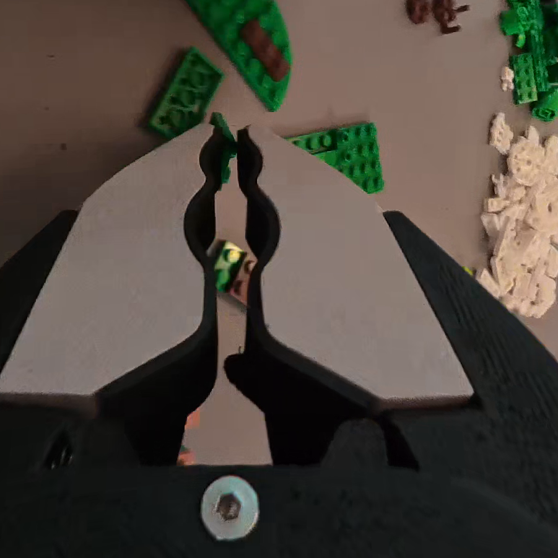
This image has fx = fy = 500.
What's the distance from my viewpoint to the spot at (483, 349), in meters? The depth is 0.077 meters.
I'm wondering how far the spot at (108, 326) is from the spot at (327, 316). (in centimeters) Just about 3.2 centimeters.
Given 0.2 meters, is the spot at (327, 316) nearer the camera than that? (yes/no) yes
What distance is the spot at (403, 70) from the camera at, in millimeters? Approximately 241 millimeters.
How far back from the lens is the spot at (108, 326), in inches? Depth: 2.9 inches.
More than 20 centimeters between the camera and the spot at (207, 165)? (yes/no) no
